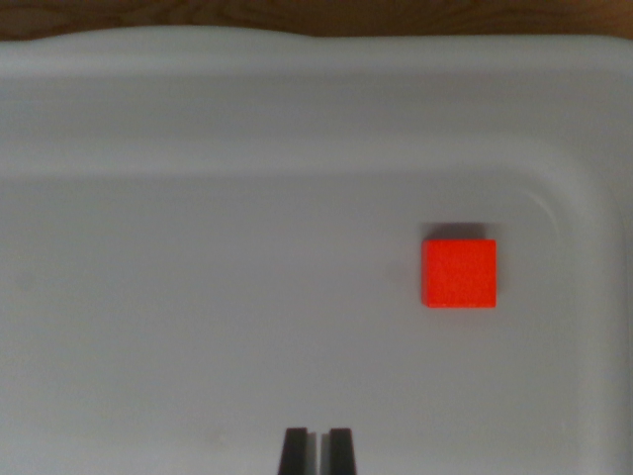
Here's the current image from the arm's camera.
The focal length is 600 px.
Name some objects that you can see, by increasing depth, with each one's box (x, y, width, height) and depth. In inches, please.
1. red cube: [422, 239, 75, 69], 15.5 in
2. white plastic tray: [0, 29, 633, 446], 16.1 in

